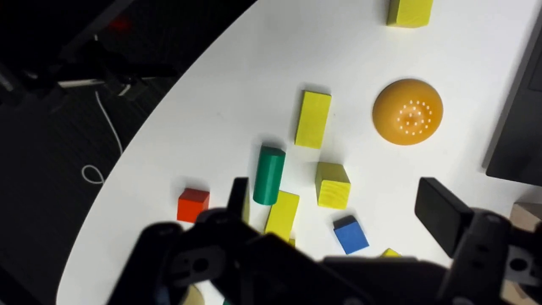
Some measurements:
Rotate this picture by 180°. Which side is the green cylindrical block near (x=272, y=155) on relative to the orange dome near (x=407, y=109), left or right? Answer: Right
When shrinking the frame from the right edge only, which survives the crop longest, the green cylindrical block near (x=272, y=155) or the orange dome near (x=407, y=109)? Answer: The green cylindrical block
Sweeping a ruler's edge bottom-to-top across the picture, which object does it meet first, the yellow block near (x=316, y=101) or the green cylindrical block near (x=272, y=155)? Answer: The green cylindrical block
Moving your eyes downward from the top of the picture, which do you hit first: the yellow block near (x=316, y=101) or the green cylindrical block near (x=272, y=155)? Answer: The yellow block
